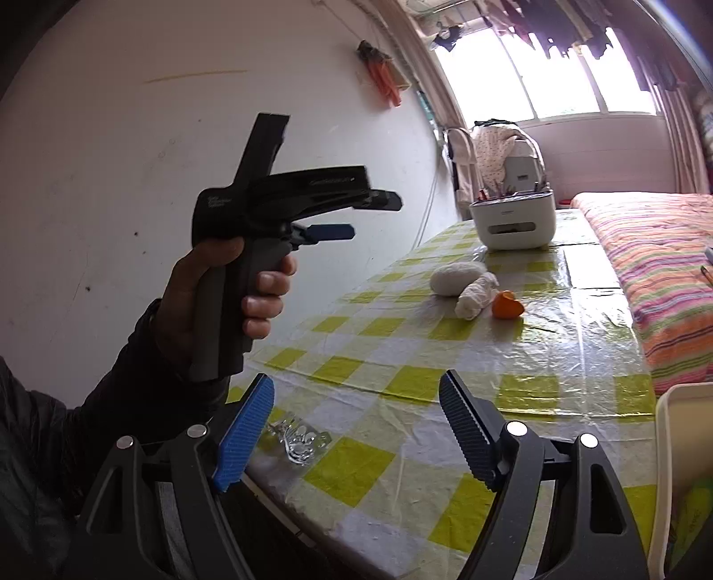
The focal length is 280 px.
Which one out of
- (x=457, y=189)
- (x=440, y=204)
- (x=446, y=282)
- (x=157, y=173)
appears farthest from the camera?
(x=457, y=189)

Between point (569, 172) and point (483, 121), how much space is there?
0.968 metres

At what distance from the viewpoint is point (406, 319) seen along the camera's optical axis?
41.7 centimetres

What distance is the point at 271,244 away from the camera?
0.195m

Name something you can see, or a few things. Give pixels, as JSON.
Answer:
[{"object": "white bin", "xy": [669, 464]}, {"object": "crinkled clear wrapper", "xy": [297, 440]}]

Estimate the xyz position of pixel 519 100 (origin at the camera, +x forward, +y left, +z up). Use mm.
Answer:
(1705, -1542, 1918)

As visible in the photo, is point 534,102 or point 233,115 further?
point 534,102

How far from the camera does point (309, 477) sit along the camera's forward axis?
0.621 ft

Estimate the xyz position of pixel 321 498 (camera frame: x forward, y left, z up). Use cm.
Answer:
(16.6, 2.6, -14.6)

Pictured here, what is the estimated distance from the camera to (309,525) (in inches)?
5.70

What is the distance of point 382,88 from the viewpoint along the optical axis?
1069mm

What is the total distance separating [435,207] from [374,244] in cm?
61.1

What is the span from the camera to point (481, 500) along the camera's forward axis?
0.127 metres

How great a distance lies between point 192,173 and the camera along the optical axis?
555mm

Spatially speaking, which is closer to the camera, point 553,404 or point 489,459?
point 489,459

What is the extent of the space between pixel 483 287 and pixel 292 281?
1.860 ft

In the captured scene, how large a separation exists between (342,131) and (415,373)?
0.990 metres

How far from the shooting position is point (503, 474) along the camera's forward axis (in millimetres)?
57
